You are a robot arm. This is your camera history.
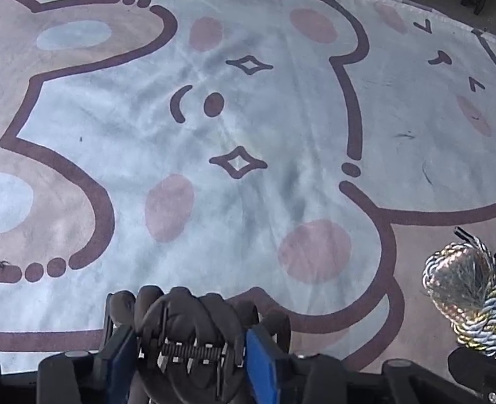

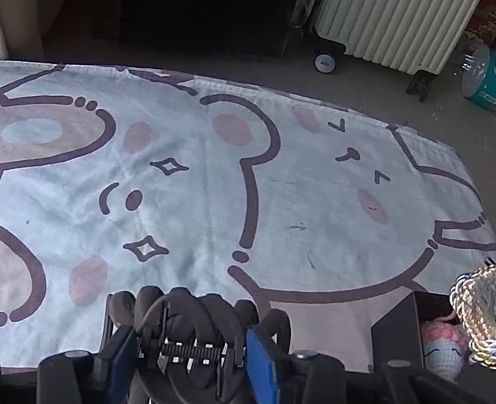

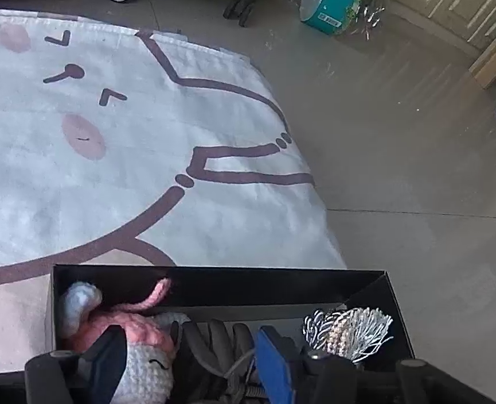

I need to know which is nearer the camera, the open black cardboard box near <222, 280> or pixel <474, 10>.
the open black cardboard box near <222, 280>

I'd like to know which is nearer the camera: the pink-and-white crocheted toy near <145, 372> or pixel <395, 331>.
the pink-and-white crocheted toy near <145, 372>

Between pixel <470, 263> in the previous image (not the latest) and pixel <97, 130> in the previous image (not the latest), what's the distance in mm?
442 millimetres

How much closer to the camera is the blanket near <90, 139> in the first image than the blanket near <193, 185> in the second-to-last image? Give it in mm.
133 millimetres

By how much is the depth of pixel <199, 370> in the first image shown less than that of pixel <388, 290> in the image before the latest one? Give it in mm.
247 millimetres

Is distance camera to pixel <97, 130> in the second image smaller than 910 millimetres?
yes

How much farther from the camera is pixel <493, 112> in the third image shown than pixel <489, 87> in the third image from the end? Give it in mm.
1091 millimetres

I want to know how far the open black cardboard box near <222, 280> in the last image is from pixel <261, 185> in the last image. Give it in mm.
149 millimetres

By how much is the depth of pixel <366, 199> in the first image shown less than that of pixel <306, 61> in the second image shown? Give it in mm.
677 millimetres

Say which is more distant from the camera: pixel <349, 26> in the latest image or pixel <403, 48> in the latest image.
pixel <403, 48> in the latest image

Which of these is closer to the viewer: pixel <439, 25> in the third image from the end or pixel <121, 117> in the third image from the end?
pixel <121, 117> in the third image from the end

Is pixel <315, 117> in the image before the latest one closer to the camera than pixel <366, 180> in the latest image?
yes

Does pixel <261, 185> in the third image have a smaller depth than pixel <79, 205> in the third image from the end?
no

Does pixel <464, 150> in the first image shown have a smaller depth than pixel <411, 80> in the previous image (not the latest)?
yes

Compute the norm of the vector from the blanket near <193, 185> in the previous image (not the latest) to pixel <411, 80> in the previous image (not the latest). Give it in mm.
856 millimetres

